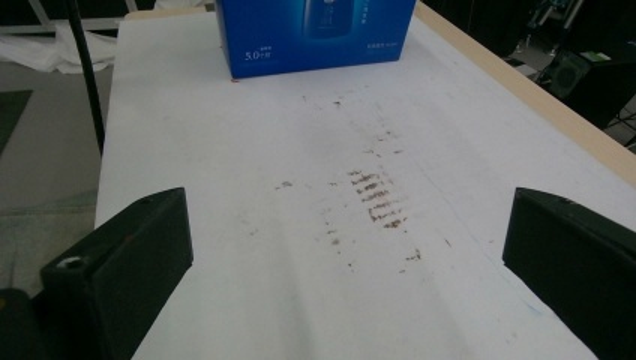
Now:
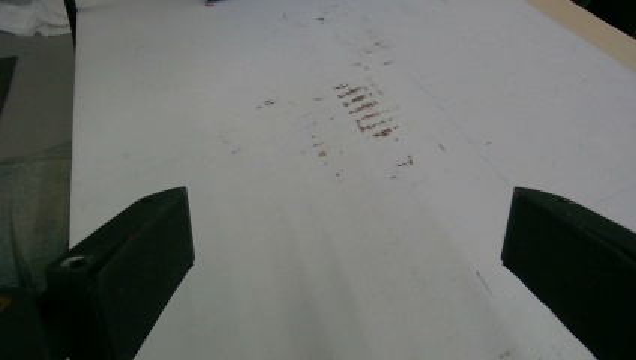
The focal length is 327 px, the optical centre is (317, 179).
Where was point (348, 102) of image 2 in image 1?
[361, 190]
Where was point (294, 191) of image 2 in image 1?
[308, 279]
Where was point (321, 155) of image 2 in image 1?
[334, 243]
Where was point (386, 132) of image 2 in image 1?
[396, 223]
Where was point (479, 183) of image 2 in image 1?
[483, 283]
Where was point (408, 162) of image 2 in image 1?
[416, 256]
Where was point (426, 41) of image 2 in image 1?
[433, 133]
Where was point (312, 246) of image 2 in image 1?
[324, 341]
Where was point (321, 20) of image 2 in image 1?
[337, 104]
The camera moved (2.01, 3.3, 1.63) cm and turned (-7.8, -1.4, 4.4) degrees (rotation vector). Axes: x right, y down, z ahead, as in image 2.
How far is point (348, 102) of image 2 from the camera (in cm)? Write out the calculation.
In image 1: (361, 190)
Lens distortion: small
Without the rotation = (361, 190) rotated by (7.8, 1.4, -4.4) degrees = (368, 142)
Shift in y = 142 − 102 = 40 px
Pixels from centre = 142 − 179 = -37 px
Depth = (focal length × move down − pixels from centre × move ahead) / shift = (327 × 3.3 − (-37) × 1.63) / 40 = (1079.1 − (-60.31)) / 40 = 1139.41 / 40 = 28.5 cm
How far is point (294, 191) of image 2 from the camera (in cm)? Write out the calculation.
In image 1: (308, 279)
Lens distortion: small
Without the rotation = (308, 279) rotated by (7.8, 1.4, -4.4) degrees = (322, 232)
Shift in y = 232 − 191 = 41 px
Pixels from centre = 232 − 179 = 53 px
Depth = (focal length × move down − pixels from centre × move ahead) / shift = (327 × 3.3 − 53 × 1.63) / 41 = (1079.1 − 86.39) / 41 = 992.71 / 41 = 24.2 cm
